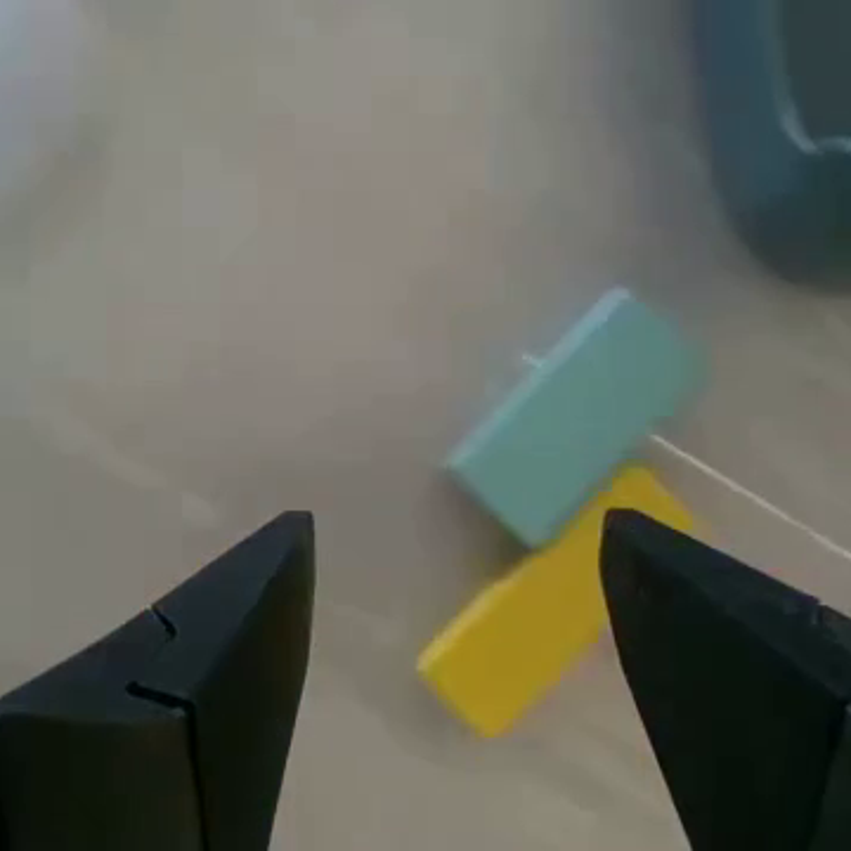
Q: are my fingertips right of the yellow block at (x=537, y=634)?
A: no
Q: Which lateral direction increases the gripper's distance from the teal block at (x=575, y=450)?
A: left
Q: To put the yellow block at (x=537, y=634) at the teal block at (x=575, y=450), which way in the frame must it move? Answer with up or down.
A: up
Q: Hey, if I nudge the gripper 1 inch forward, are the fingertips going to end up past the teal block at (x=575, y=450)?
A: no
